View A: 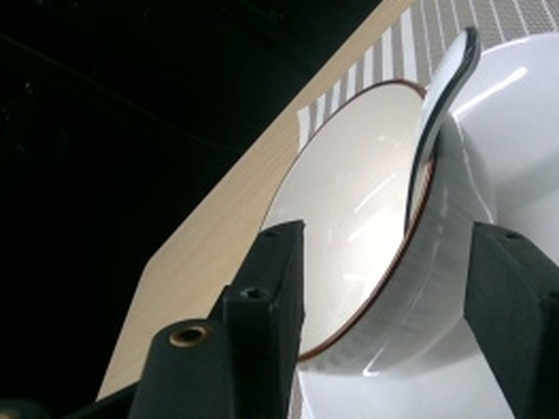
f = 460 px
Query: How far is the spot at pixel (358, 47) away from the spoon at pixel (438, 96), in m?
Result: Roughly 0.34 m
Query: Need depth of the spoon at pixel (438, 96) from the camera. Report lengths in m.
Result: Roughly 0.12 m
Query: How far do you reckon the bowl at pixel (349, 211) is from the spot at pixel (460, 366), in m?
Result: Roughly 0.08 m
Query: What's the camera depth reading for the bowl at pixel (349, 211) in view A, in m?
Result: Roughly 0.22 m
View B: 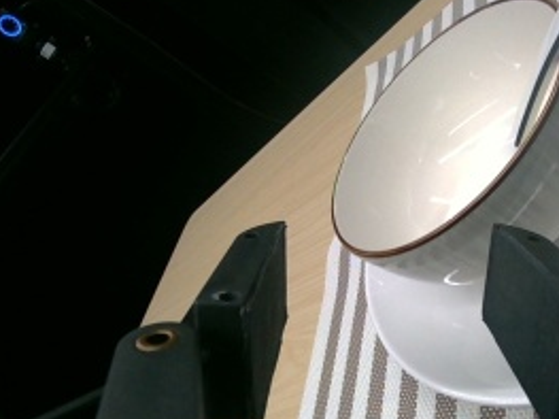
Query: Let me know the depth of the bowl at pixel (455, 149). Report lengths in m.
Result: Roughly 0.21 m
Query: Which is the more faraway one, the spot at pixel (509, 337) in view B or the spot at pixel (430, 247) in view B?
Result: The spot at pixel (430, 247) in view B
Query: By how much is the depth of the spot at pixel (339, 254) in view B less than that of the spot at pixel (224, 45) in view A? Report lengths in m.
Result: 1.20 m
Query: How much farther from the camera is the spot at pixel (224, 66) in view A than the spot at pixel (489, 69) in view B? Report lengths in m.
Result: 1.36 m
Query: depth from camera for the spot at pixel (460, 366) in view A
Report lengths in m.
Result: Roughly 0.17 m
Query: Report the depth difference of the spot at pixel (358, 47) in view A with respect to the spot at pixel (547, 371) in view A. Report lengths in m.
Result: Roughly 0.37 m
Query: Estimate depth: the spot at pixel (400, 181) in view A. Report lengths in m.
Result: Roughly 0.20 m
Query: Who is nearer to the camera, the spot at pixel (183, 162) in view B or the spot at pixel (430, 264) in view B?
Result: The spot at pixel (430, 264) in view B
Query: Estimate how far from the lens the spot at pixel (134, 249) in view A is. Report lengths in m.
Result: Roughly 1.50 m
